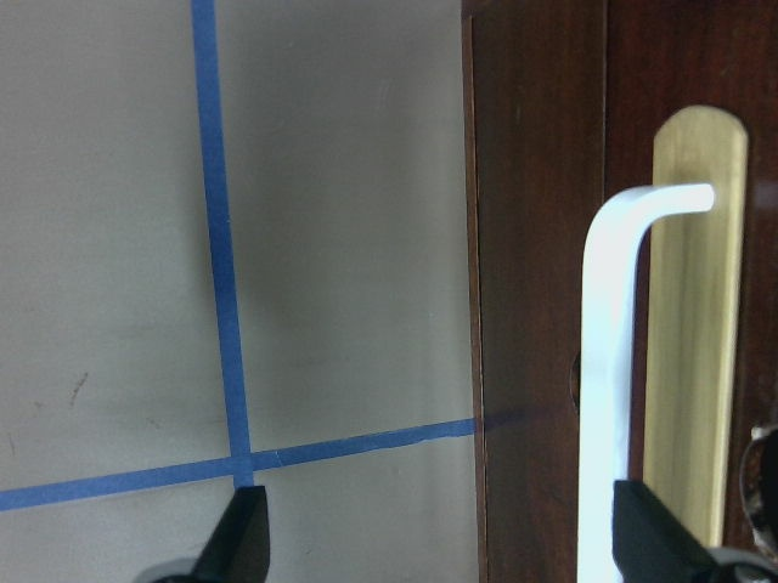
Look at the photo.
- Project the fingertip-to-drawer at pixel <536, 303> vector onto the approach axis: how long is it? Use a full sentence.
- Along the tool axis, the drawer at pixel <536, 303> sits beyond the tool tip by 9.7cm.
